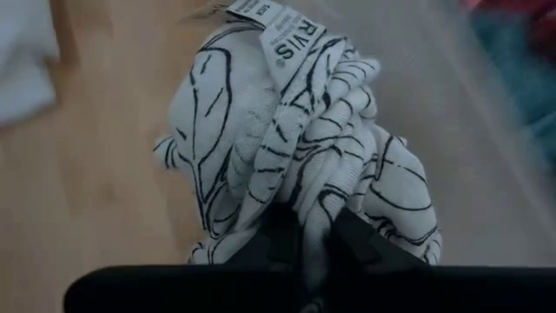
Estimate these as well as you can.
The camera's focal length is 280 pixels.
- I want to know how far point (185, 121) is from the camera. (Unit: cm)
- ~11.6 cm
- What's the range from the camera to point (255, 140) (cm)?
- ~10.9 cm
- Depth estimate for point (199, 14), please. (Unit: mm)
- ~349 mm
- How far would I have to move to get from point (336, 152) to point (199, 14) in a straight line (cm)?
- ~32.7 cm
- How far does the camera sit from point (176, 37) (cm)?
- ~33.5 cm
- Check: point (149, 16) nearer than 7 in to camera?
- No
